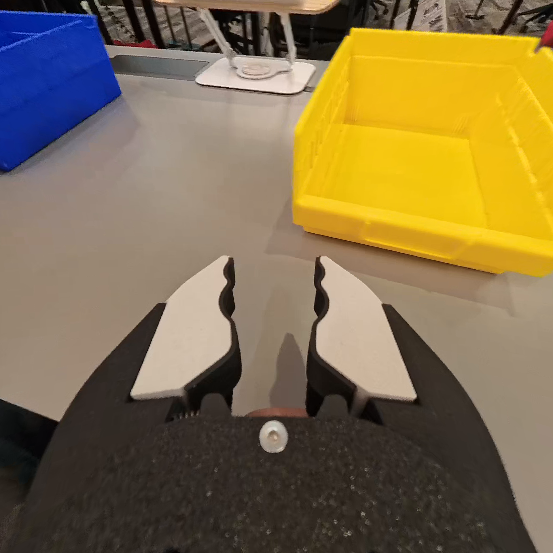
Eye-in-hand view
Report the depth value at the point at 346,244.
23.9 centimeters
Find out if the grey table @ 149,194 is farther than 20 centimeters from the camera
Return a boolean.
true
Work out how far the blue box @ 51,86 is from the camera's viewpoint.
33.5 centimeters
Estimate how far from the lens the empty yellow box @ 419,179 is.
29.3 centimeters
